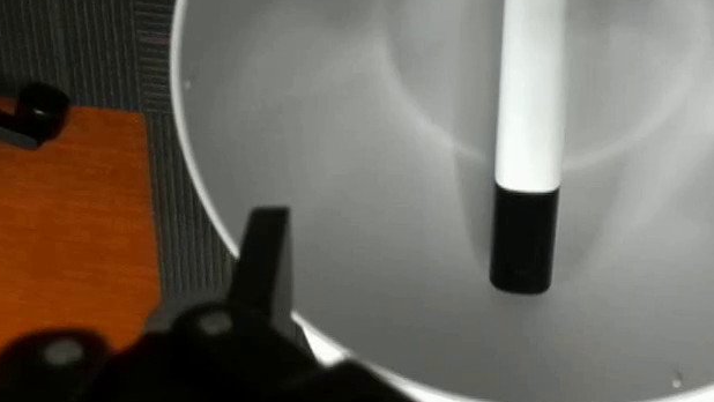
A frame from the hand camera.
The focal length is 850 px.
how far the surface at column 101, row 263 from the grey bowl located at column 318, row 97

107.1 cm

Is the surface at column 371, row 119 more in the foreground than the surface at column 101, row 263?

yes

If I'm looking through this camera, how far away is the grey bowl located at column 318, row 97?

22.7 cm from the camera.

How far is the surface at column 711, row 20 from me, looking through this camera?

About 22.1 cm from the camera.

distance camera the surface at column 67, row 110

109.6 cm.

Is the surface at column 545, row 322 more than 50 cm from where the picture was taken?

no

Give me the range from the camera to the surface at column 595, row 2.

22.4 cm.

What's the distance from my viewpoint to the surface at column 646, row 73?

The surface at column 646, row 73 sits about 23.3 cm away.

